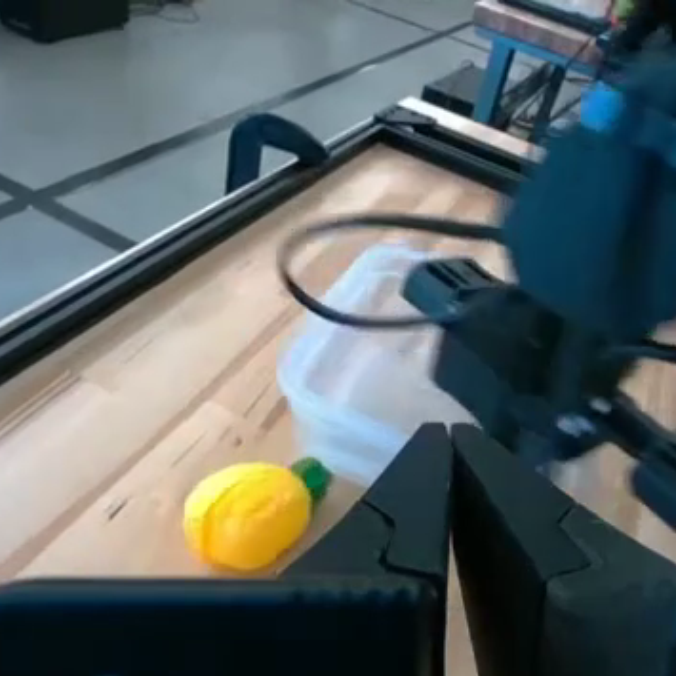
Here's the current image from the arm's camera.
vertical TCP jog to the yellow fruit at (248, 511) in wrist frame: down 10.9cm
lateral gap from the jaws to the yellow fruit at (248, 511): left 8.1cm
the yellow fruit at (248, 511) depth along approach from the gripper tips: 14.1cm
